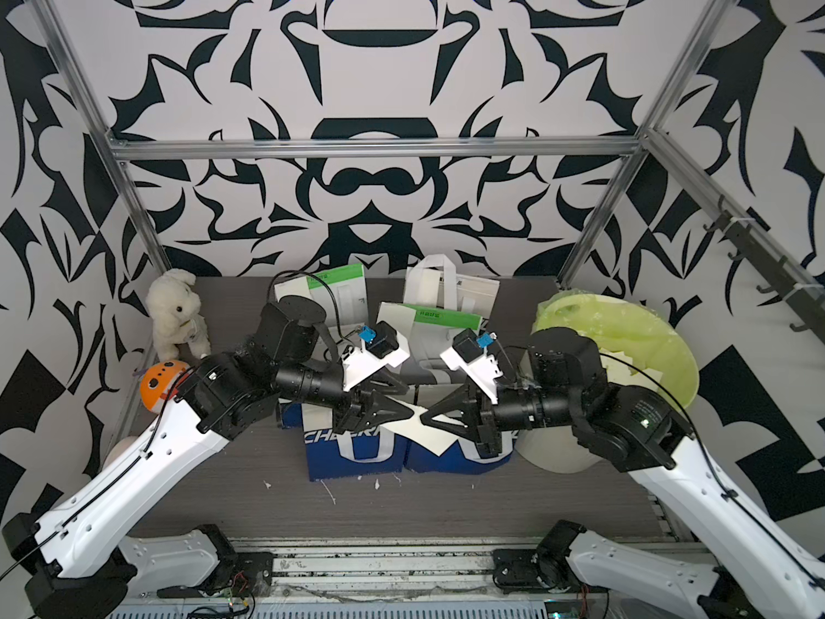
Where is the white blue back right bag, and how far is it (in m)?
(431, 280), 0.894 m
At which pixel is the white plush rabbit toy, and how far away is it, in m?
(175, 305), 0.929 m
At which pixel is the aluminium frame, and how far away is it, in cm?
(631, 145), 95.9 cm
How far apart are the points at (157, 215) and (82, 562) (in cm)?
93.0
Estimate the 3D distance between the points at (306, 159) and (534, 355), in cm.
75.5
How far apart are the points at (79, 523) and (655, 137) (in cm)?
120.5
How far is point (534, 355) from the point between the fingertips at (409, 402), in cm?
17.3
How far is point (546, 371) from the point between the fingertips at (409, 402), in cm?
17.8
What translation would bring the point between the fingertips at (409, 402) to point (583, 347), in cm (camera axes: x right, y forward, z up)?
16.8, -12.0, 8.2
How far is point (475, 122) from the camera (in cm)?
94.1
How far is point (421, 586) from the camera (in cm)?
74.2
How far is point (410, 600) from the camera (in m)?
0.726
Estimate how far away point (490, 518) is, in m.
0.820
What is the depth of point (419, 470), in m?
0.857
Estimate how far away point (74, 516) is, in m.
0.387
